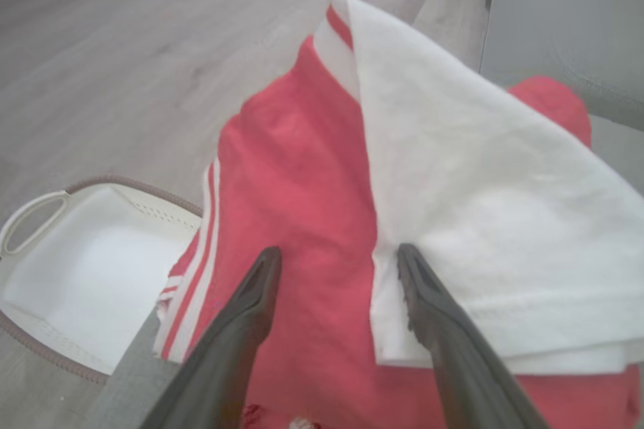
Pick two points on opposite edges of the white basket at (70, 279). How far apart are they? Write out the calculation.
True span ≈ 24.3 cm
Opposite edges: (30, 349), (127, 180)
Apparent span = √((127 - 30)² + (349 - 180)²) = 195 px
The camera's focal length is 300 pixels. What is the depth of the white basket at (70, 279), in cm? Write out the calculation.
Distance = focal length × true span / apparent span = 300 × 24.3 / 195 = 37.4 cm
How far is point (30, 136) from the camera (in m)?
0.656
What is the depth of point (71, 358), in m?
0.321
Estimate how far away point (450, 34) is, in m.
1.078
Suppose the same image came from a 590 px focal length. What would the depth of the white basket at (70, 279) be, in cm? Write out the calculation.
Distance = focal length × true span / apparent span = 590 × 24.3 / 195 = 73.5 cm
